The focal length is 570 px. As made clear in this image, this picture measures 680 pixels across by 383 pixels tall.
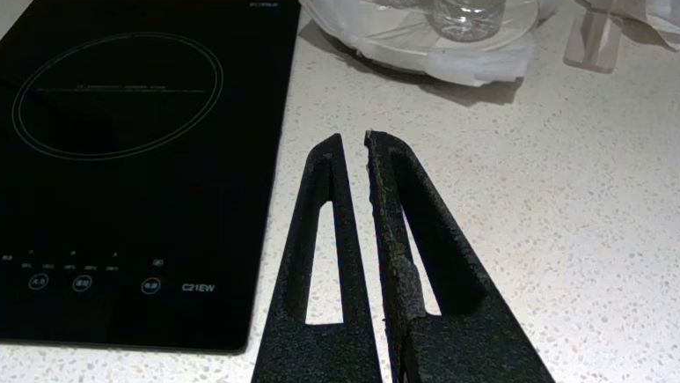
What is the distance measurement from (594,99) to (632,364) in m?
0.250

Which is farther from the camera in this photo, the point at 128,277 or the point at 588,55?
the point at 588,55

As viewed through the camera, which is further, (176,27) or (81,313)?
(176,27)

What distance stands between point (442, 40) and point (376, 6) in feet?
0.251

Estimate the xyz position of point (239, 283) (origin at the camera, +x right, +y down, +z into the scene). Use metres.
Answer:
(-0.067, 0.060, 0.373)

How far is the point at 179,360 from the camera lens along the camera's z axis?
0.340 m

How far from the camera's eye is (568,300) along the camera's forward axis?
374mm

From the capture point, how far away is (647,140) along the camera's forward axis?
0.473 m

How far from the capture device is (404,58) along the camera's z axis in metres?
0.501

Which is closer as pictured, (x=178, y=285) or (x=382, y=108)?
(x=178, y=285)

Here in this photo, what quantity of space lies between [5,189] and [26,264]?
83 mm

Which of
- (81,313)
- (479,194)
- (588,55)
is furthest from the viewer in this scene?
(588,55)

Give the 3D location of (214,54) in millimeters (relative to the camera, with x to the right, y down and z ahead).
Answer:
(-125, -135, 548)

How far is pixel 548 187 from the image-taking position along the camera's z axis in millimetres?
439

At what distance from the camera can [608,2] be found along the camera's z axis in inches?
20.93

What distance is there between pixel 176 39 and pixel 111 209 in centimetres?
22.6

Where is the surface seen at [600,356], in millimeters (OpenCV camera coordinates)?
(156, 99, 349)

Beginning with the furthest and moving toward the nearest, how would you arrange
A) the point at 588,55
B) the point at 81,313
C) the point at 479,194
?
1. the point at 588,55
2. the point at 479,194
3. the point at 81,313

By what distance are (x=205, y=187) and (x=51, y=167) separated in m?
0.130

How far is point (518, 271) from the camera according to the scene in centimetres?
38.8

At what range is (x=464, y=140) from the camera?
0.472 metres

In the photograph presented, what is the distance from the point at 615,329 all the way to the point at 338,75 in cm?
31.1

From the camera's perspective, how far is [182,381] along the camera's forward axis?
1.086 ft
